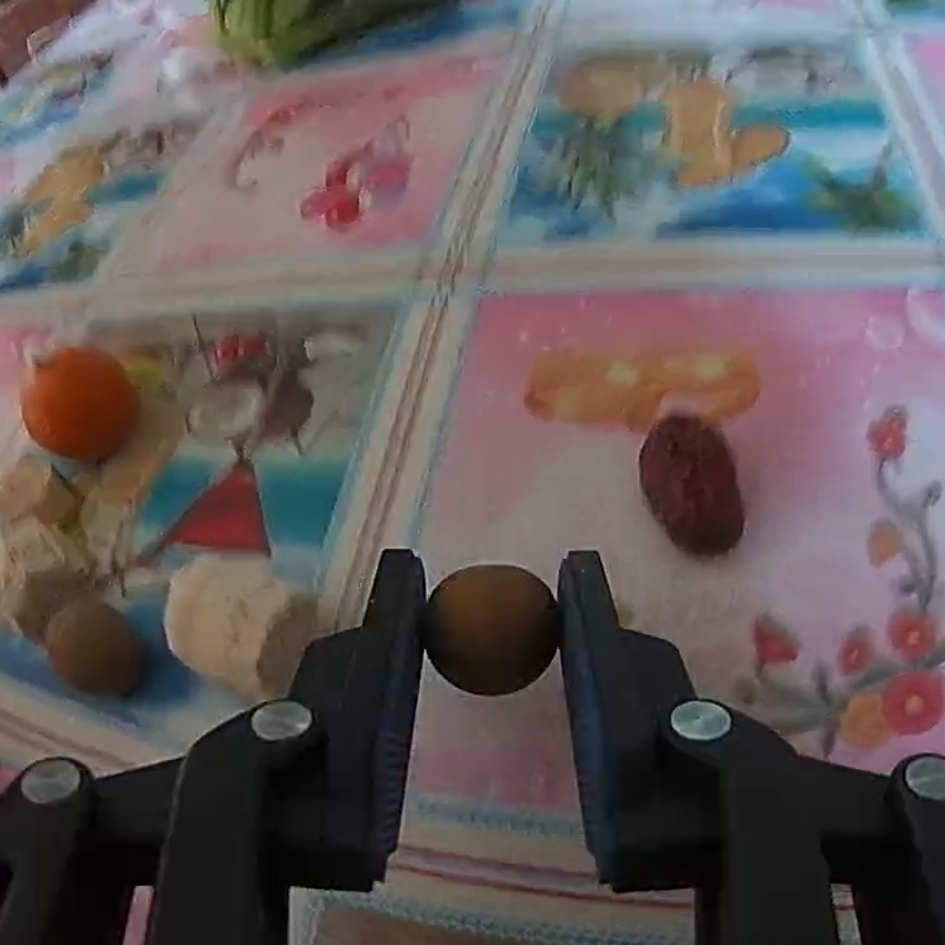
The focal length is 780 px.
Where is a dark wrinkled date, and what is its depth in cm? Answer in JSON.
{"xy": [690, 490], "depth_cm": 14.2}
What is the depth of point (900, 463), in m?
0.146
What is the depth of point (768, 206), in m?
0.207
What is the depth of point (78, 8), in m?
1.214
